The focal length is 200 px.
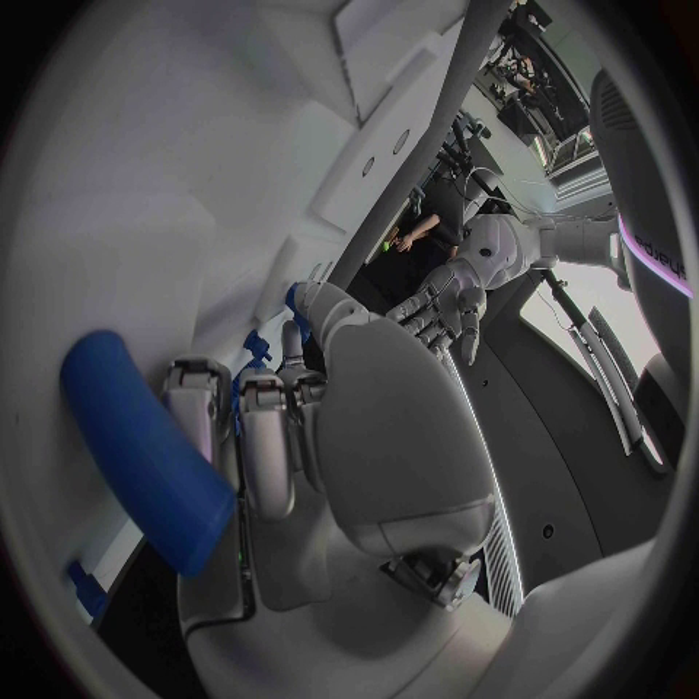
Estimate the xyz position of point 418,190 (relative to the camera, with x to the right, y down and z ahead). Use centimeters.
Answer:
(51.2, -88.1, 112.9)

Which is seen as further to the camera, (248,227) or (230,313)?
(230,313)

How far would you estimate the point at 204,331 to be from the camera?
0.254 ft

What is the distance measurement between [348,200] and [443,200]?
158.7 centimetres

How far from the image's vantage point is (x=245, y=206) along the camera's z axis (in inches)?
2.25

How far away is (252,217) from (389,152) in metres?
0.119

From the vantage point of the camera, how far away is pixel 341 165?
0.299ft

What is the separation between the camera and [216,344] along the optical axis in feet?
0.311

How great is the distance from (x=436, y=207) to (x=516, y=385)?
1606 millimetres

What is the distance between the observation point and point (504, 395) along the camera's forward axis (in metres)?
1.646

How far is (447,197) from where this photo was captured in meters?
1.198

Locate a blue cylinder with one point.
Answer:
(139,446)

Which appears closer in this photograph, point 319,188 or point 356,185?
point 319,188

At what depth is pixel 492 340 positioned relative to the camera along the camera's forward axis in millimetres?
2145

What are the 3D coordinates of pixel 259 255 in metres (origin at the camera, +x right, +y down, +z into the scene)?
(-0.042, -0.037, 0.087)

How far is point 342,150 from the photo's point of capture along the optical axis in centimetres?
8.7

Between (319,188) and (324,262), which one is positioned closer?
(319,188)

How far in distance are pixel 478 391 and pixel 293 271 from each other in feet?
8.420
